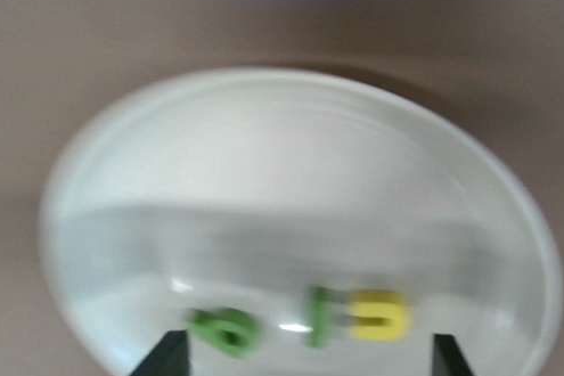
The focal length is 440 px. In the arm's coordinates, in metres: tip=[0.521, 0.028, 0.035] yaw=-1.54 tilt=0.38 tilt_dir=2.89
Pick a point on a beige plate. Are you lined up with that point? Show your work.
Beige plate: at (296, 160)
Going straight down, the gripper lands at: (326, 284)
Error right in the picture ≈ -0.010 m
Error up in the picture ≈ 0.060 m
Picture right, in the arm's axes = (cos(yaw), sin(yaw)) = (cos(-1.54), sin(-1.54)) = (0.031, -1.000)
Picture up, in the arm's axes = (-sin(yaw), cos(yaw)) = (1.000, 0.031)
Move = error right × picture right + error up × picture up = -0.010 × (0.031, -1.000) + 0.060 × (1.000, 0.031) = (0.060, 0.012) m
Target = tip + move = (0.521, 0.028) + (0.060, 0.012) = (0.581, 0.040) m
Length of the move = √(0.060² + 0.012²) = 0.061 m
Lined up (within 0.02 m)? 0.061 ≥ 0.02, so no
